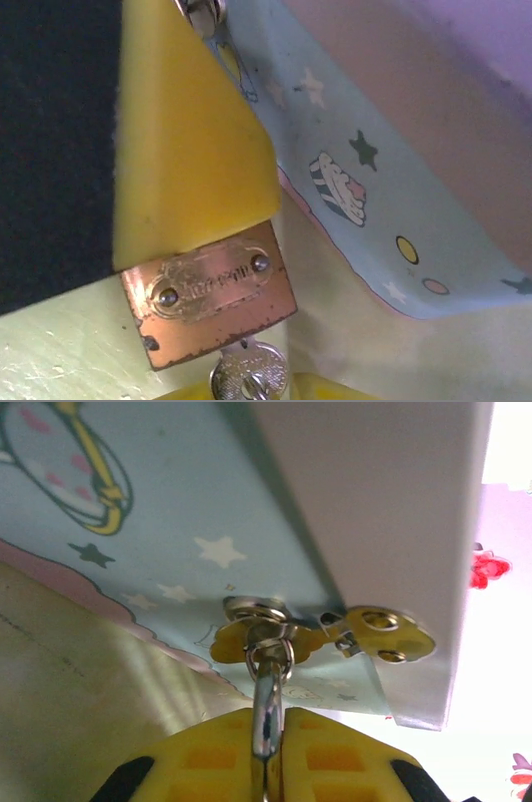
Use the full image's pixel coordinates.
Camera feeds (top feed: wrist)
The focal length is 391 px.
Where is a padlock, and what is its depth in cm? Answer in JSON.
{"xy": [210, 295], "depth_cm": 7.0}
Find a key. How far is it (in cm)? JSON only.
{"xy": [249, 381], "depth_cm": 8.2}
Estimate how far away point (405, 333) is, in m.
0.10
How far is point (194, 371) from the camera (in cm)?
9.8
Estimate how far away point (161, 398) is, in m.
0.08
